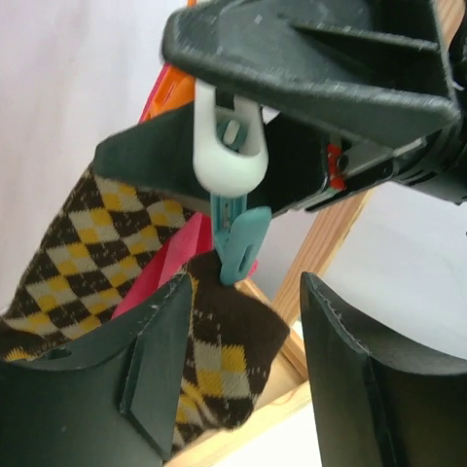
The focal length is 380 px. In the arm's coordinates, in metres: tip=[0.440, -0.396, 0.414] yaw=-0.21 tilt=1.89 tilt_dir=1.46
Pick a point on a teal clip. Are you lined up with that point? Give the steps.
Teal clip: pixel (239, 228)
Going straight down, the gripper lands at: (243, 283)
Error right in the picture: about -0.006 m
Error up in the picture: about 0.014 m
Picture right, in the arm's axes = (cos(yaw), sin(yaw)) = (cos(-0.21), sin(-0.21)) = (0.978, -0.208)
Picture up, in the arm's axes = (-sin(yaw), cos(yaw)) = (0.208, 0.978)
Move = error right * picture right + error up * picture up = -0.006 * (0.978, -0.208) + 0.014 * (0.208, 0.978) = (-0.003, 0.015) m
New position = tip + move = (0.440, -0.396) + (-0.003, 0.015) = (0.437, -0.381) m
Length of the move = sqrt((-0.003)^2 + 0.015^2) = 0.015 m
Lined up (within 0.02 m)? 0.015 < 0.02, so yes
